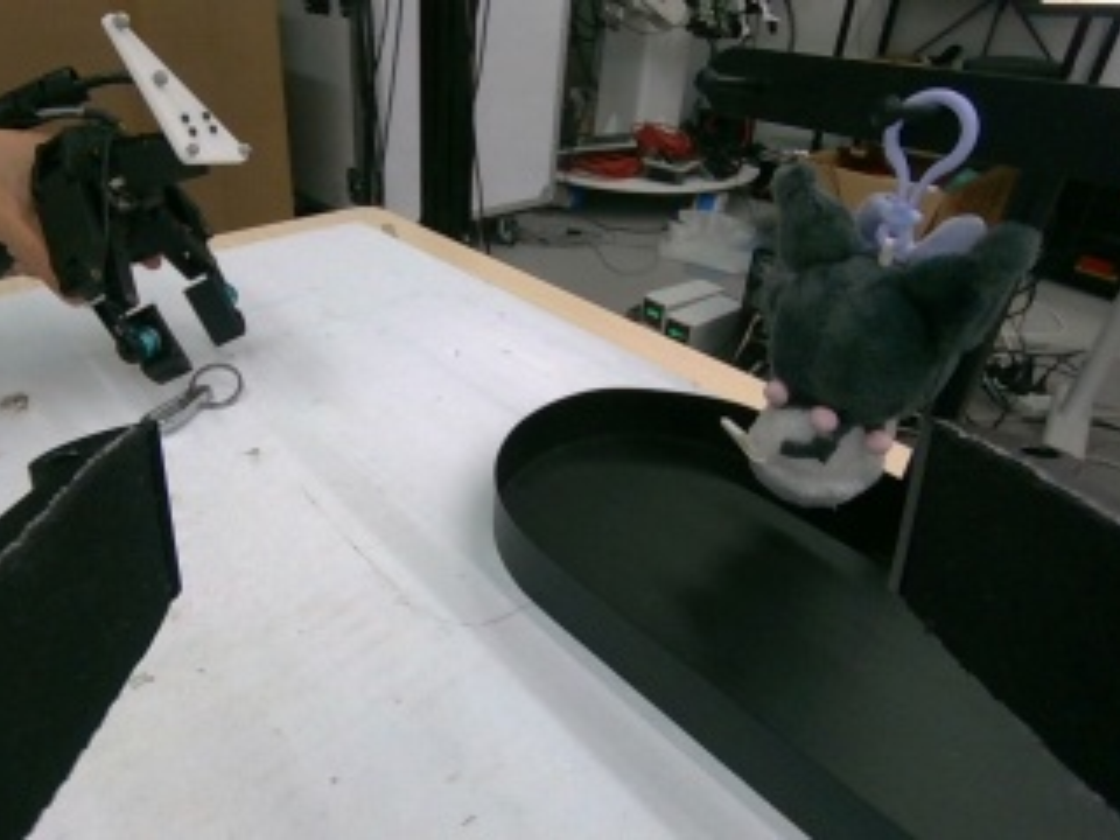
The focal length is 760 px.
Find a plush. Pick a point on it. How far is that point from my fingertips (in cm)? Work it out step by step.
Where the fingertips would meet: pixel (511, 463), depth: about 11.2 cm
Plush: pixel (876, 316), depth: about 25.6 cm
Forward = object depth - fingertip depth = 25.6 - 11.2 = 14.4 cm
Right of the fingertips: about 13.5 cm
Down from the fingertips: about -4.1 cm
Total distance = sqrt(forward^2 + right^2 + down^2) = sqrt(14.4^2 + 13.5^2 + (-4.1)^2) = 20.2 cm
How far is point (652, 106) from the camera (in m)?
3.083
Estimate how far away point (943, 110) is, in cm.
24.1
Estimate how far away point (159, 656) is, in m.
0.281
